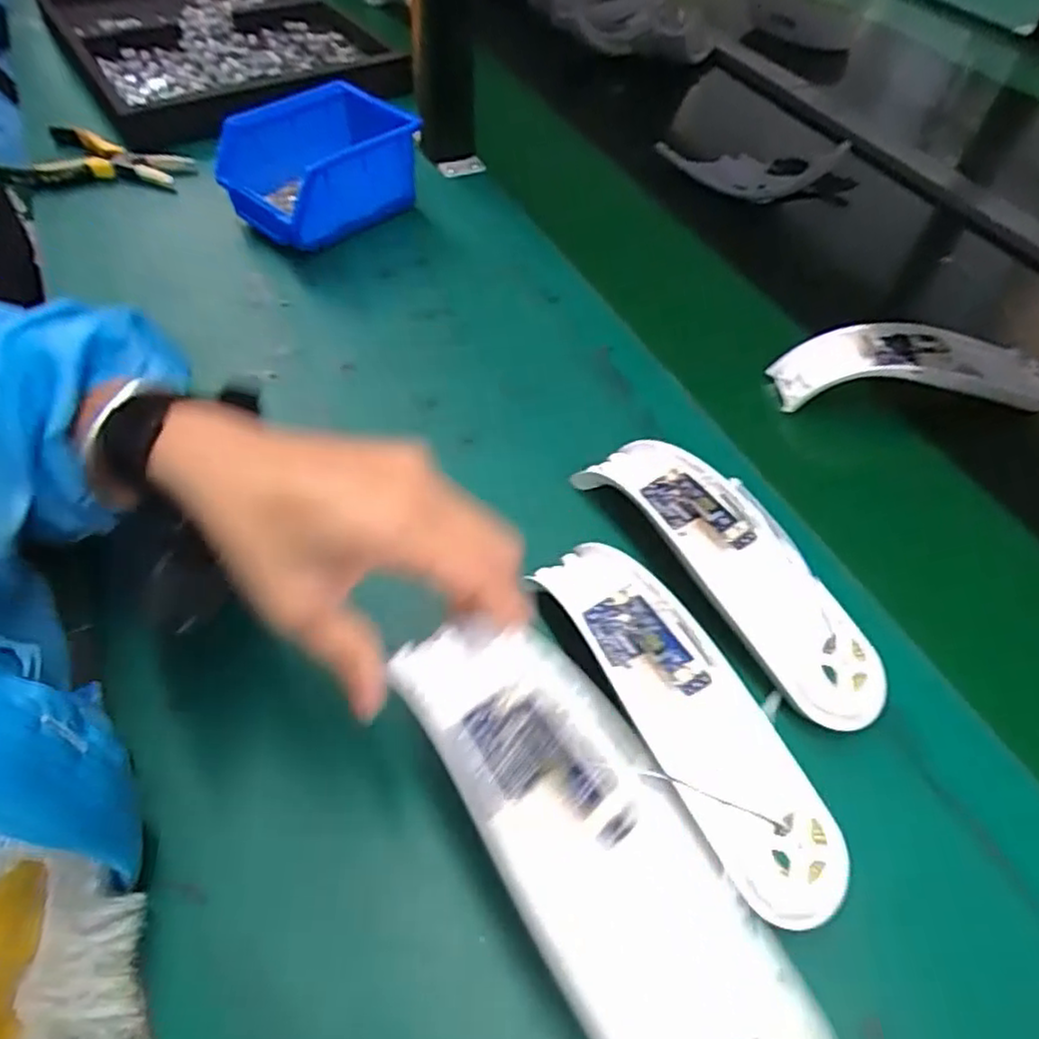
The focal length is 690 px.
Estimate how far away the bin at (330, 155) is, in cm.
56.7
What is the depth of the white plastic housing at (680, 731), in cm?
31.4
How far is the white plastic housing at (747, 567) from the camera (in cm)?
36.6
